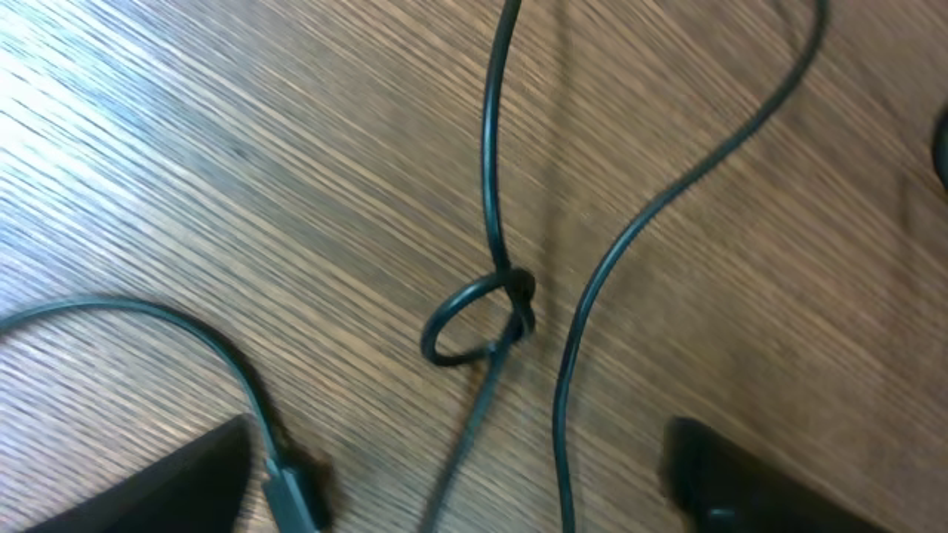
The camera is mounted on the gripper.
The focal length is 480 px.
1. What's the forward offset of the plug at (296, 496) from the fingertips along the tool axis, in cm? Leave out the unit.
1.4
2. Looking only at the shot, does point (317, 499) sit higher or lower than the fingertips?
lower
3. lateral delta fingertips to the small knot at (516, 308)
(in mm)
right by 12
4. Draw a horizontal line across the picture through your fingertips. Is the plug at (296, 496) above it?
no
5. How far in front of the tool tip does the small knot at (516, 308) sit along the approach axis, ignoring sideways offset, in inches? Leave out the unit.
1.6
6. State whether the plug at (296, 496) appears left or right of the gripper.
left
